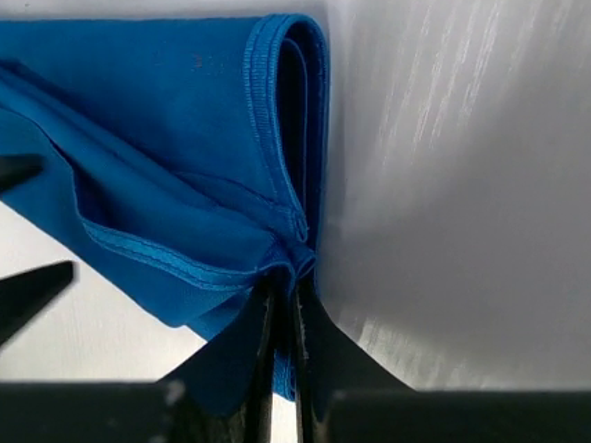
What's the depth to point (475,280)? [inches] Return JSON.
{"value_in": 4.5}

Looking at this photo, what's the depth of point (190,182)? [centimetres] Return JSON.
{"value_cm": 15.0}

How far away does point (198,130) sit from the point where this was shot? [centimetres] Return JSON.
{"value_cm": 14.0}

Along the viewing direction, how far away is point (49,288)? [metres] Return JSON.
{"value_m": 0.198}

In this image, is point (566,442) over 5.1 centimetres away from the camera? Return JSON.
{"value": false}

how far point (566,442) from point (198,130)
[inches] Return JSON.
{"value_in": 4.8}

